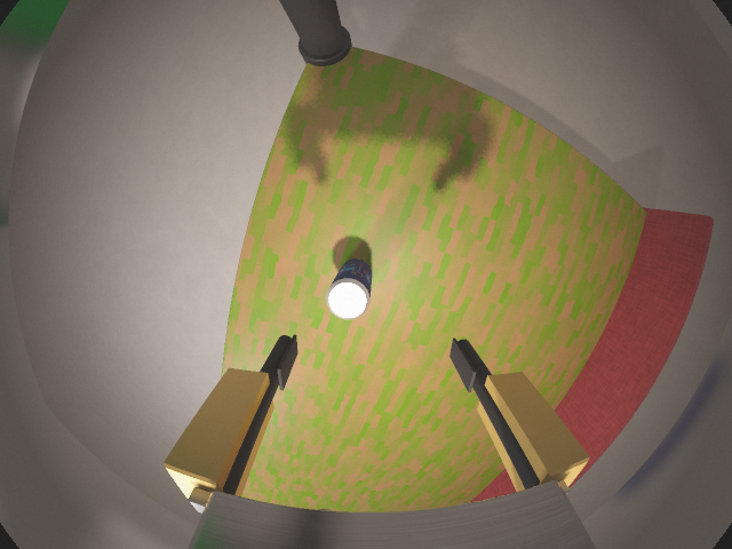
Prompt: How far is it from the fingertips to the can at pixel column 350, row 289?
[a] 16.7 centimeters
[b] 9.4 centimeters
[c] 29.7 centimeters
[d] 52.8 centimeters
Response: a

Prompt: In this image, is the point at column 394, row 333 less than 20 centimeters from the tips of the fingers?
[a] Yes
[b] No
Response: b

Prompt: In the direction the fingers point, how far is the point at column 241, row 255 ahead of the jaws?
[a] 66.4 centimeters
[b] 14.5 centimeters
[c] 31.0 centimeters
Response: c

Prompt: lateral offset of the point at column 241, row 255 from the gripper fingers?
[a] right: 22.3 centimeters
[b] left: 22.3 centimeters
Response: b

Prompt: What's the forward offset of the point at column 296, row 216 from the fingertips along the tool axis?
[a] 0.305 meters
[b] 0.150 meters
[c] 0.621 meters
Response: a

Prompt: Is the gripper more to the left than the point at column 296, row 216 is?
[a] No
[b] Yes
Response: a

